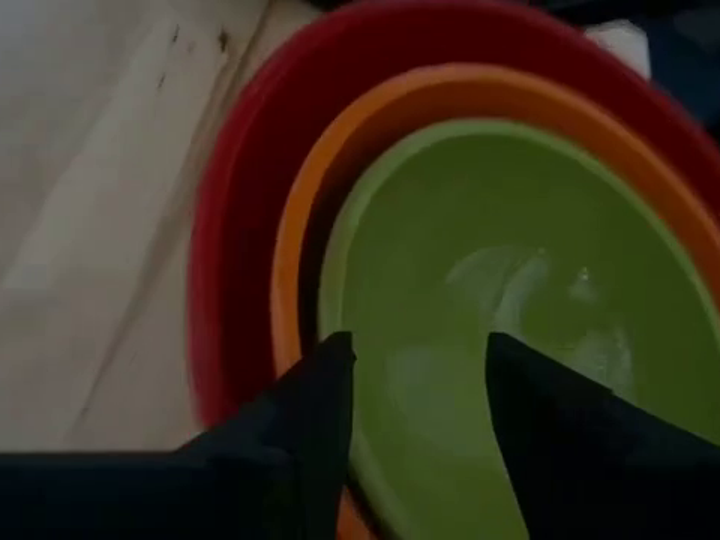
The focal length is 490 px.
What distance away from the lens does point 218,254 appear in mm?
123

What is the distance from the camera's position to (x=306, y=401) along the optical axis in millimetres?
72

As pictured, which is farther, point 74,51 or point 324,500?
point 74,51

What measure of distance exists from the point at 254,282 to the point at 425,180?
0.09 m

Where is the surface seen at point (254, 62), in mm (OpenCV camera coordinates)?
(-60, -118, 279)

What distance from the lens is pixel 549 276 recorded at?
0.714ft

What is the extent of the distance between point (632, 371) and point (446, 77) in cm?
14.7

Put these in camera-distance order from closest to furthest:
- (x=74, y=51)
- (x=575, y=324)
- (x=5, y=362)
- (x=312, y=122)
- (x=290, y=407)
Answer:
(x=290, y=407), (x=312, y=122), (x=5, y=362), (x=575, y=324), (x=74, y=51)

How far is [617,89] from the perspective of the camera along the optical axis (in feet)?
0.73

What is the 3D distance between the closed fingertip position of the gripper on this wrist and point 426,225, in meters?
0.10

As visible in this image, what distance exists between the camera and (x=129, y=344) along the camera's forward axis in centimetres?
20.2

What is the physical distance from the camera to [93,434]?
0.609 ft

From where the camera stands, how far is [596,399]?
72mm

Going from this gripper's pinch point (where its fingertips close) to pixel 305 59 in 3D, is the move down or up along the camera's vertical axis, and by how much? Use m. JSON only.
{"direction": "up", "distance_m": 0.087}

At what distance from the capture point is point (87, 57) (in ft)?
0.80

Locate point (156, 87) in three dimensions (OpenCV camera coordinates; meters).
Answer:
(-0.103, -0.092, 0.252)

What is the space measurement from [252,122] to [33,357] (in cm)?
13.0

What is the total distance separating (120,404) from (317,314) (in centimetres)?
10.2

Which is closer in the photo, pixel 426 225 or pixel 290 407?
pixel 290 407

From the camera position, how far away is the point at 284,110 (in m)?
0.15

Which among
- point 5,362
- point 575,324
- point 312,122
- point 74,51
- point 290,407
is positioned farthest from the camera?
point 74,51

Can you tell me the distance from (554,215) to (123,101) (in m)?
0.21

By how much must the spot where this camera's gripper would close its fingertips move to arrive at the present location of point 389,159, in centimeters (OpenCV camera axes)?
(-0.5, -6.0, 6.7)

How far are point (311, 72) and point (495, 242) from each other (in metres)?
0.11

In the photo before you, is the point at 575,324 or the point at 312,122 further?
the point at 575,324

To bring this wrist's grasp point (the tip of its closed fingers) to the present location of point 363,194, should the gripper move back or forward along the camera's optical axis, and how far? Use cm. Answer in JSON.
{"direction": "forward", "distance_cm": 5.7}

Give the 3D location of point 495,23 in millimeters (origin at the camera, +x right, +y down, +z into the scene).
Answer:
(58, -105, 203)
